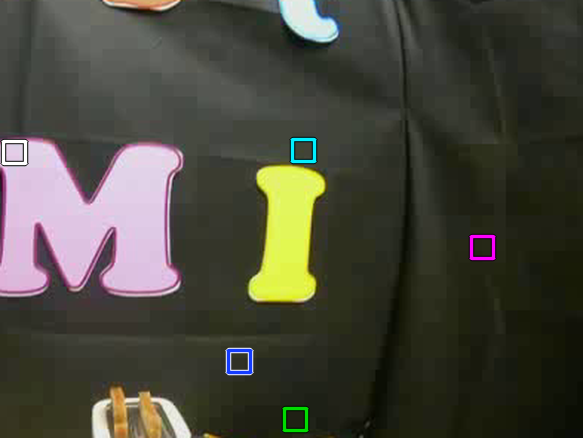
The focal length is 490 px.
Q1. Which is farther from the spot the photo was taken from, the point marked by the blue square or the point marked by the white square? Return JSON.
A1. {"result": "point marked by the blue square"}

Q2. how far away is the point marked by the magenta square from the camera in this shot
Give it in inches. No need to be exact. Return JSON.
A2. {"result_in": 41}

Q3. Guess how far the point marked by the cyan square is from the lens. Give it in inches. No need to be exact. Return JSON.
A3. {"result_in": 40}

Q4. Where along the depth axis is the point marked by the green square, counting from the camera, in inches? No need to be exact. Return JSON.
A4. {"result_in": 37}

